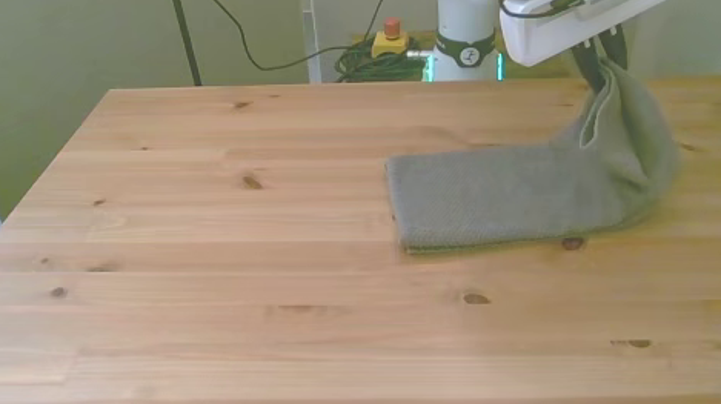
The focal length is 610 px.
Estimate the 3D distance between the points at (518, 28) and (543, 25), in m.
0.031
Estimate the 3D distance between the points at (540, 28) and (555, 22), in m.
0.019
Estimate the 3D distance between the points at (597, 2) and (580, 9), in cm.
2.1
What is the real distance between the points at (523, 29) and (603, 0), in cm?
9.8
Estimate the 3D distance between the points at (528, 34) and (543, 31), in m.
0.018
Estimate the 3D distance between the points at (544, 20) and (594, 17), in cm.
5.7
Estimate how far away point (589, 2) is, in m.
0.662
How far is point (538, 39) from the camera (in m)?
0.664
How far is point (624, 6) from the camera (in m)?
0.673
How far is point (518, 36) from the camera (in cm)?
65.4
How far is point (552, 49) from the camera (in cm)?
67.2
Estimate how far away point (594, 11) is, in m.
0.667
